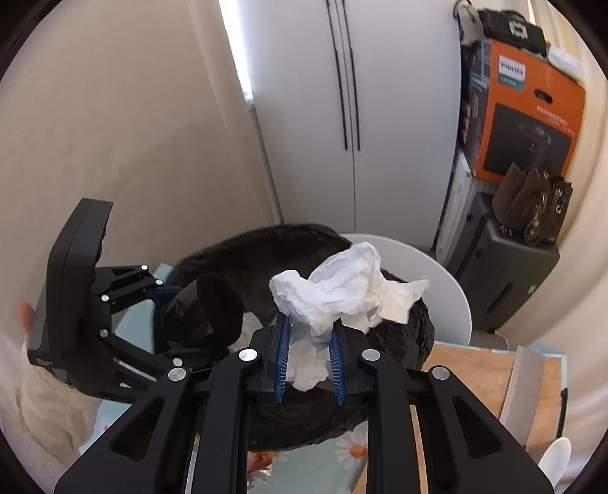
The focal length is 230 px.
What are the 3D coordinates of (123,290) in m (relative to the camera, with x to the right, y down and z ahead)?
(-0.161, 0.034, 0.163)

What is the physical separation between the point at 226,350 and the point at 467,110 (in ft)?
3.725

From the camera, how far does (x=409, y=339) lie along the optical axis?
0.486 feet

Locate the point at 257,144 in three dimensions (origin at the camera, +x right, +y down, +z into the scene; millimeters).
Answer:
(-249, -594, 1176)

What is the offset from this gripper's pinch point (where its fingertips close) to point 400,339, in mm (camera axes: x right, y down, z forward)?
(69, 26, 21)

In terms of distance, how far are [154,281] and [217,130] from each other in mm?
677

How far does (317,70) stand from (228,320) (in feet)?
3.514

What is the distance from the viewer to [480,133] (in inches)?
21.64

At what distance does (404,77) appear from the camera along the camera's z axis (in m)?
0.694

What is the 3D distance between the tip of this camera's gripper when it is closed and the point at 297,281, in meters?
0.025

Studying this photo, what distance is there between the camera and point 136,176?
46.1 cm

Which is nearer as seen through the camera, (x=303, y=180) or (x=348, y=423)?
(x=348, y=423)

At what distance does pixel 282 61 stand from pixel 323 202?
2.754 feet

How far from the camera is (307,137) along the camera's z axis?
42.98 inches

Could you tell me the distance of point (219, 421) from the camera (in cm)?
4.6

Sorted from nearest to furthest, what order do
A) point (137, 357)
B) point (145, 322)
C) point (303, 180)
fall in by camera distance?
point (137, 357) < point (145, 322) < point (303, 180)

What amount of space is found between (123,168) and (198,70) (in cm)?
41.7

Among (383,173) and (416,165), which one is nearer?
(416,165)

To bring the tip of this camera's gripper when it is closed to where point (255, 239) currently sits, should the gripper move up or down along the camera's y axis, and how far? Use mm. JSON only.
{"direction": "up", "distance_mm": 53}

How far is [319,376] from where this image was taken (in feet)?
0.404

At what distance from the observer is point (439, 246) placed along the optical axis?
1196 millimetres

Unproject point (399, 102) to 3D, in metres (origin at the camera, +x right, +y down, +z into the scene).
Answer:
(0.415, -0.644, 0.791)

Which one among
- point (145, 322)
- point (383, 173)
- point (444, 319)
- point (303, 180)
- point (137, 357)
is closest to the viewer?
point (137, 357)

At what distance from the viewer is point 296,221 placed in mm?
1591

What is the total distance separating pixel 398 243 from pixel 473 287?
0.607 metres

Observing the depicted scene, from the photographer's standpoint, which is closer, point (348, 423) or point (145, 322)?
point (348, 423)

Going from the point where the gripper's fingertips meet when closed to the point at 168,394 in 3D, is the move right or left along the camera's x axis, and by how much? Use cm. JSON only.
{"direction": "left", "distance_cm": 4.2}
